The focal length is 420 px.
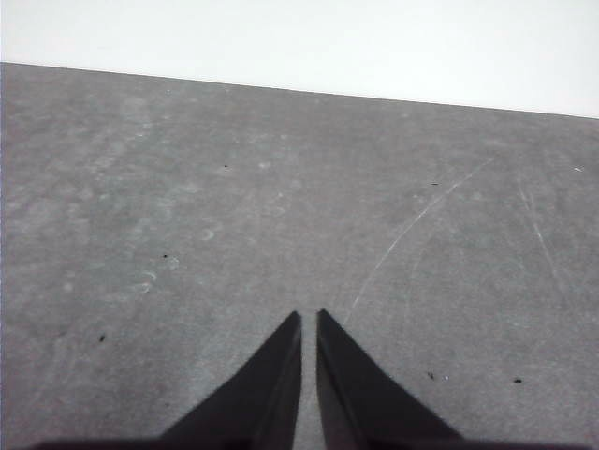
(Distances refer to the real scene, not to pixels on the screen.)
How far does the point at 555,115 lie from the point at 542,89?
60mm

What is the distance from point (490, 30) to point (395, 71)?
14.7cm

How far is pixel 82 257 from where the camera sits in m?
0.310

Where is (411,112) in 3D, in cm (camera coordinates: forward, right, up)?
(65.6, 16.2, 17.2)

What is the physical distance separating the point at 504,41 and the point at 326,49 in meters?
0.268

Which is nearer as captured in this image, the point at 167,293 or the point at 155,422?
the point at 155,422

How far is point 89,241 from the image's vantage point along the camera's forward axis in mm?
325

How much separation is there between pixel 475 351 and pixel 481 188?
0.239 metres

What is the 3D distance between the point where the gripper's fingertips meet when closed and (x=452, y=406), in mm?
155

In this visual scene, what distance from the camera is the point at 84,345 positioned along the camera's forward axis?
0.810 ft

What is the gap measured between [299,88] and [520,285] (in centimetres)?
48.6

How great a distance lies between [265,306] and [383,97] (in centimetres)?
51.1

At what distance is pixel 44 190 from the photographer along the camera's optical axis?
0.377 metres

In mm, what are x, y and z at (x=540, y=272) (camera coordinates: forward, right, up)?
(345, 190, -40)

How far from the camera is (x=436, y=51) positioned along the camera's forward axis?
651 mm

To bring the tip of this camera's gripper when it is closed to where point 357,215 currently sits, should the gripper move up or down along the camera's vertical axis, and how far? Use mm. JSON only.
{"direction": "up", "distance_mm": 38}

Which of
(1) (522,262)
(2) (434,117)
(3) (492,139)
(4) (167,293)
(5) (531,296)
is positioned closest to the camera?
(4) (167,293)

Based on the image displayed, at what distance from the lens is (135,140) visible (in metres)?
0.483

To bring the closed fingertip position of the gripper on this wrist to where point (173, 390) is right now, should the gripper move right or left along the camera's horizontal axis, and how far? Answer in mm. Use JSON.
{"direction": "left", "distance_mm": 73}

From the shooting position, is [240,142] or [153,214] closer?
[153,214]

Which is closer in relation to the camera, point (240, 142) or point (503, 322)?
point (503, 322)

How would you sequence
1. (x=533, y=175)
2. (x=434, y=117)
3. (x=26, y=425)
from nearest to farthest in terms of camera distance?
(x=26, y=425) → (x=533, y=175) → (x=434, y=117)

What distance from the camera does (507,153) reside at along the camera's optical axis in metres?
0.553

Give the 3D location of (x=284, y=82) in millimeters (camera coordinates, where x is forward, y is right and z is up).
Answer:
(690, -36, 230)

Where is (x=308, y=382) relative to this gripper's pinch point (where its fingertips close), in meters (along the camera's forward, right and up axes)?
(0.115, 0.000, -0.060)

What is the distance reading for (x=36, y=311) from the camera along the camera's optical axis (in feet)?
0.864

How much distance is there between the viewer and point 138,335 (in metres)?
0.256
